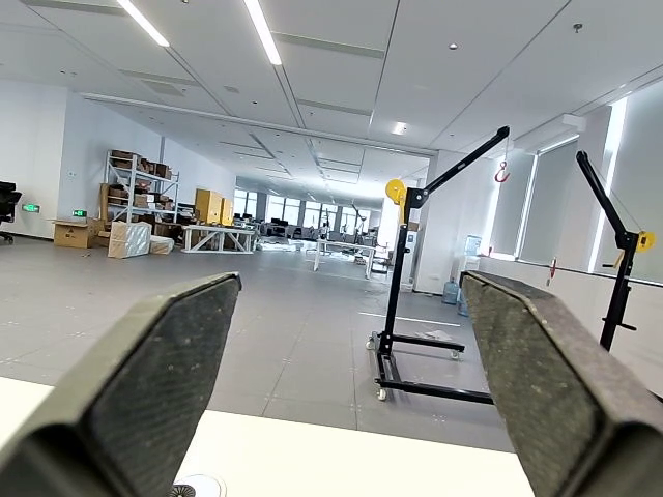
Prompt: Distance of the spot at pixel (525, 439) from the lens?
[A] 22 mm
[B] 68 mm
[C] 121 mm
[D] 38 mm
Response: [B]

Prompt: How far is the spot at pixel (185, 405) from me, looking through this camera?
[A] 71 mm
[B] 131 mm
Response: [A]

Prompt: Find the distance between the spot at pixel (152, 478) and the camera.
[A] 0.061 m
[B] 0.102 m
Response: [A]

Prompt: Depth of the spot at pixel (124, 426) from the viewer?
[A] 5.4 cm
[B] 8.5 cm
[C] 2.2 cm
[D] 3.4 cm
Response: [A]

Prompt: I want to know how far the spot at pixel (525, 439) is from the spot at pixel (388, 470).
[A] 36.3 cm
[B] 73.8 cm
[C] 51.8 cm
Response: [A]

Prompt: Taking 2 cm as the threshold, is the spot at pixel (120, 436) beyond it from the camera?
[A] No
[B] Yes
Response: [B]

